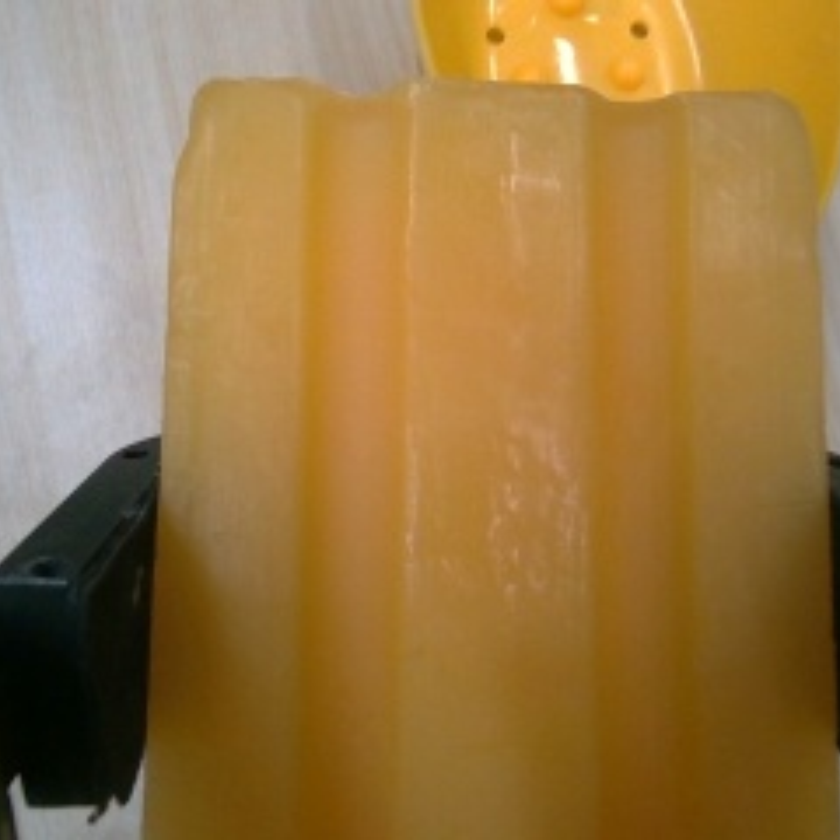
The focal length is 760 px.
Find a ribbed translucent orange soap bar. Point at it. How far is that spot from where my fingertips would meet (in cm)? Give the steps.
Where the fingertips would meet: at (457, 463), depth: about 11.2 cm
Ribbed translucent orange soap bar: at (498, 474), depth: about 7.3 cm
Forward = object depth - fingertip depth = 7.3 - 11.2 = -3.9 cm
Right of the fingertips: about 0.1 cm
Down from the fingertips: about -0.1 cm
Straight-line distance = sqrt(forward^2 + right^2 + down^2) = sqrt((-3.9)^2 + 0.1^2 + (-0.1)^2) = 3.9 cm
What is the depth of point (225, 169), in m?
0.077
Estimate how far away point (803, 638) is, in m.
0.075
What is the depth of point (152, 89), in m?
0.187
